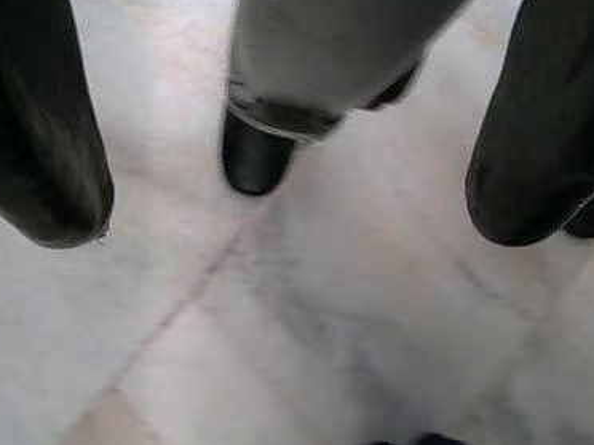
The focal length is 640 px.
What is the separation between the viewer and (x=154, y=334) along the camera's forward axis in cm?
59.9

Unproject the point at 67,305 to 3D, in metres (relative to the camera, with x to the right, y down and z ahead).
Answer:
(-0.218, 0.079, 0.595)

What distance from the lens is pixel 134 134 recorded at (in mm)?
609

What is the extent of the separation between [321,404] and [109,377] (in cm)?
20.6

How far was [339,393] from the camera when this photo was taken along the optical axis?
1.990 ft

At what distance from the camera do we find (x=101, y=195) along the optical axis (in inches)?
3.80

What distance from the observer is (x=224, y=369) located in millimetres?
601

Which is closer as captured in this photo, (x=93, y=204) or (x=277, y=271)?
(x=93, y=204)

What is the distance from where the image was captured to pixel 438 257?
62.3cm

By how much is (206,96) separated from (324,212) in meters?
0.159

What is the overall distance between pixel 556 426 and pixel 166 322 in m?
0.397

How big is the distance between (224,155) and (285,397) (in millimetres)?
238

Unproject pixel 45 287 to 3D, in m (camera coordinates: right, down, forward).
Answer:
(-0.239, 0.063, 0.595)

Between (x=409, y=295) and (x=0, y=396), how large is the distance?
1.327 feet

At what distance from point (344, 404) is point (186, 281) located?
19.4 cm

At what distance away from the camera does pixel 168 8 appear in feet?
2.033

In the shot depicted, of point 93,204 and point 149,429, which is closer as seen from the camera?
point 93,204

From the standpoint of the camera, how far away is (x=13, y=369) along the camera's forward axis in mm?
587

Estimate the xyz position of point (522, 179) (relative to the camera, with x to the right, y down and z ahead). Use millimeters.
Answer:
(31, -6, 88)

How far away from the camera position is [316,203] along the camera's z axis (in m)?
0.620

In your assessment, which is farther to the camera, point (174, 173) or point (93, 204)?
point (174, 173)
